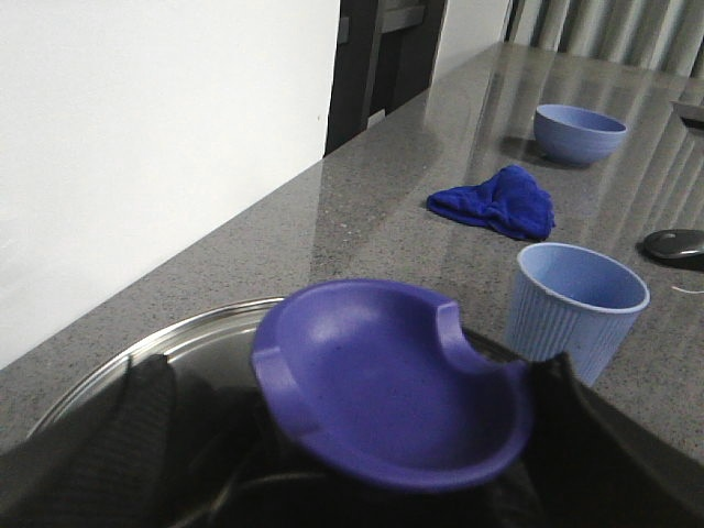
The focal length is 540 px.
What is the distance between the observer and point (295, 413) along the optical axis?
0.354 ft

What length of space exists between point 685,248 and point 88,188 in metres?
0.60

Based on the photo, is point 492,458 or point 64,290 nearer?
point 492,458

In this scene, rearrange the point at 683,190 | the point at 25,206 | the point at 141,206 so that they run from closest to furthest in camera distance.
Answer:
the point at 25,206, the point at 141,206, the point at 683,190

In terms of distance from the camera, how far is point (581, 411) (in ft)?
0.28

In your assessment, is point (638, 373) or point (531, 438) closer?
point (531, 438)

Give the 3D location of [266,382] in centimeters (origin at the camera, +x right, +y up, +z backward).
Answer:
(-1.8, -3.0, -11.3)

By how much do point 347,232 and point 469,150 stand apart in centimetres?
39.2

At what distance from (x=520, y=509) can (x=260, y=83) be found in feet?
1.61

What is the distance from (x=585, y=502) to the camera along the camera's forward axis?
0.08 metres

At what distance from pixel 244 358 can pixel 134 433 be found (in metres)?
0.11

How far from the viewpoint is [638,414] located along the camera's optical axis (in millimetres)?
401

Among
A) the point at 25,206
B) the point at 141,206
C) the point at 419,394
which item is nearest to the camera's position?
the point at 419,394

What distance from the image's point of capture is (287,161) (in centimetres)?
65.3

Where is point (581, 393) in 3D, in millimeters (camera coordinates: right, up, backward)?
(37, -25, -89)

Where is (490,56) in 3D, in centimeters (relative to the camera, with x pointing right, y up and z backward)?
(45.4, 60.6, -179.7)

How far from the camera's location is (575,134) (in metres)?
0.82

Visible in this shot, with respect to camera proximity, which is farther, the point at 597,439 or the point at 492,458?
the point at 492,458

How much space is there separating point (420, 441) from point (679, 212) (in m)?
0.80

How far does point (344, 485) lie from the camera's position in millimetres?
137

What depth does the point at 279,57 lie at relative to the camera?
0.57 m

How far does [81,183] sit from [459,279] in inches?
13.33

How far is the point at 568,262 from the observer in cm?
39.9
